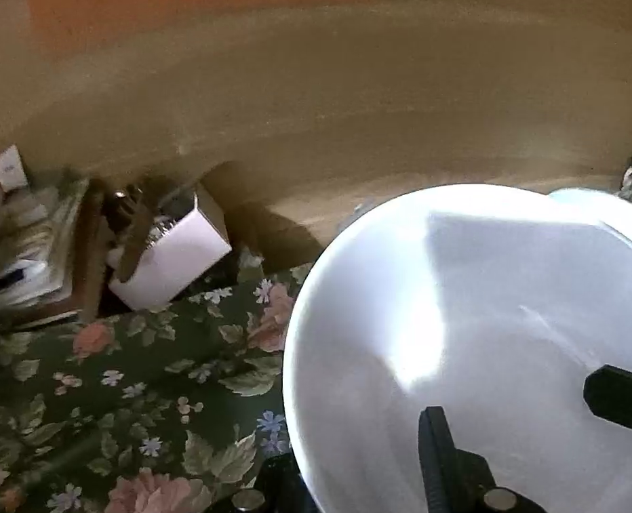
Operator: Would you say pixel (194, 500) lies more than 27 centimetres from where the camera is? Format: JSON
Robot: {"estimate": false}
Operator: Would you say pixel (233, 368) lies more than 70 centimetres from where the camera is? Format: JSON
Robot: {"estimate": false}
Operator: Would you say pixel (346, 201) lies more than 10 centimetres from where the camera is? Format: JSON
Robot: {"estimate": true}
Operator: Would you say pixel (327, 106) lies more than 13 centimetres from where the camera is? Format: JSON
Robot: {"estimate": true}
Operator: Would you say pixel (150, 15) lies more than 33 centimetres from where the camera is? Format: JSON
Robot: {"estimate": false}
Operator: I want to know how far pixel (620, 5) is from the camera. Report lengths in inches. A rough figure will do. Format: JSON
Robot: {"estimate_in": 9}
